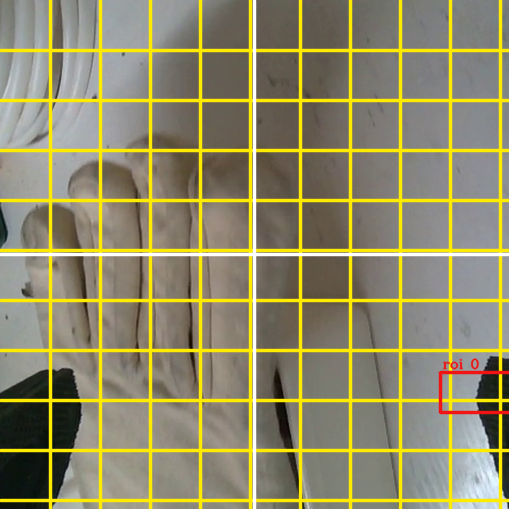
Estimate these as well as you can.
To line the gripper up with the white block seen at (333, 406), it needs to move 2 cm to the right.
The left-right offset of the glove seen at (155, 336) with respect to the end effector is 4 cm to the left.
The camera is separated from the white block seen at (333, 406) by 16 cm.
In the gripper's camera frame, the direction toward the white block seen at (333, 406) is down.
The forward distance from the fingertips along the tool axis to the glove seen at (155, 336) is 6 cm.
